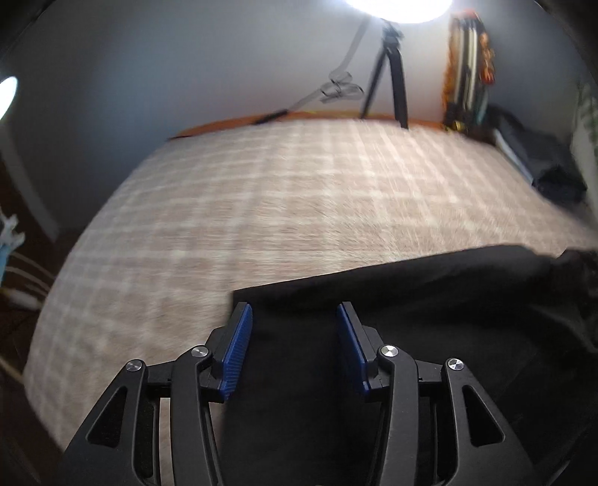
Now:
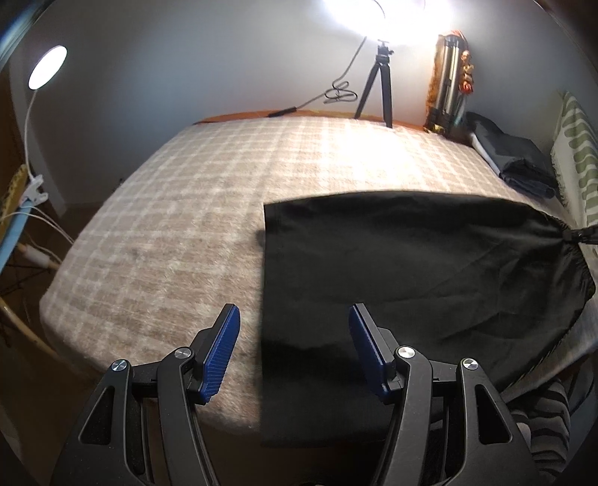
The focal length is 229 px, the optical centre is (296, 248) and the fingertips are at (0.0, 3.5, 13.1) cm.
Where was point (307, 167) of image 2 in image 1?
[306, 188]
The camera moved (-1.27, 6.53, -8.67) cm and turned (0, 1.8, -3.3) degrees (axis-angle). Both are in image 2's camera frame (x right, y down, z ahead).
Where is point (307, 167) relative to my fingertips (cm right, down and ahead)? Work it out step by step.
In image 1: (306, 188)
Lens distortion: too large to triangulate
Estimated depth ~ 28.8 cm
Right of the camera ~ 1.4 cm
Down from the camera ~ -10.6 cm
From the fingertips = (right, down, depth) - fingertips = (1.4, -10.6, 28.8) - (0.0, 3.5, 13.1) = (1.4, -14.1, 15.7) cm
Is that point where the fingertips would close? no
